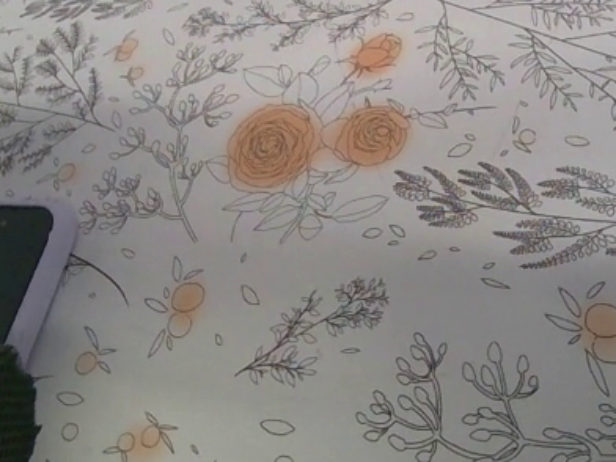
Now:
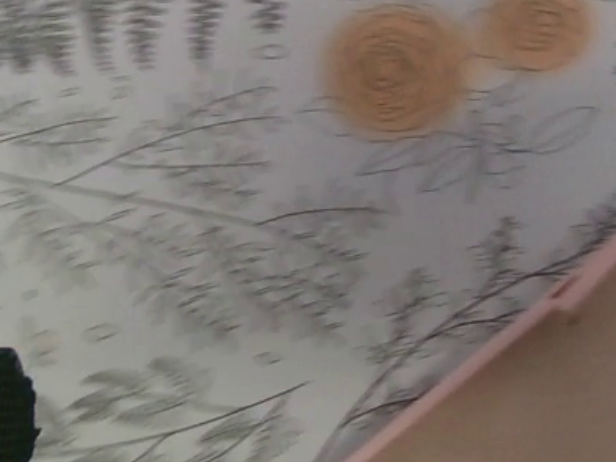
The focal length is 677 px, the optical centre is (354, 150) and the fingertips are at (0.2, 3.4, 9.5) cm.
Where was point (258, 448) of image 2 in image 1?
out of view
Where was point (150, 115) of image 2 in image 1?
out of view
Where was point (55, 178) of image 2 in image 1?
[561, 35]
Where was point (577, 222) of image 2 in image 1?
out of view
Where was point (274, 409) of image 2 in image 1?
out of view
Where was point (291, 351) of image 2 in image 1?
out of view
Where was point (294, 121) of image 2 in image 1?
out of view
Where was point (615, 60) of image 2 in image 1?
out of view
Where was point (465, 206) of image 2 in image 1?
out of view
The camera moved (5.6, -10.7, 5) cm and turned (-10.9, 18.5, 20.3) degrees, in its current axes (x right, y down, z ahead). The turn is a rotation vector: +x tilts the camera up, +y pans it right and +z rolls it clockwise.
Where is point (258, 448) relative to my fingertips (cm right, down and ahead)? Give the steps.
In image 1: out of view, so can't triangulate
Depth ≈ 16.6 cm
Right of the camera = (x - centre x) × depth / focal length = (258 - 354) × 16.6 / 677 = -2.4 cm
Down from the camera = (y - centre y) × depth / focal length = (448 - 150) × 16.6 / 677 = 7.3 cm
Offset = (right, down, depth) - fingertips = (-2.4, 7.3, 16.6) - (0.2, 3.4, 9.5) = (-2.6, 3.9, 7.1) cm
If I closed now, would that point be between the fingertips? no
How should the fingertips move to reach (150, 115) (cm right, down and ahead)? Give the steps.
In image 1: out of view, so can't triangulate
Depth ≈ 19.6 cm
Right of the camera = (x - centre x) × depth / focal length = (150 - 354) × 19.6 / 677 = -5.9 cm
Down from the camera = (y - centre y) × depth / focal length = (115 - 150) × 19.6 / 677 = -1.0 cm
Offset = (right, down, depth) - fingertips = (-5.9, -1.0, 19.6) - (0.2, 3.4, 9.5) = (-6.1, -4.4, 10.1) cm
If I closed now, would that point be between the fingertips? no
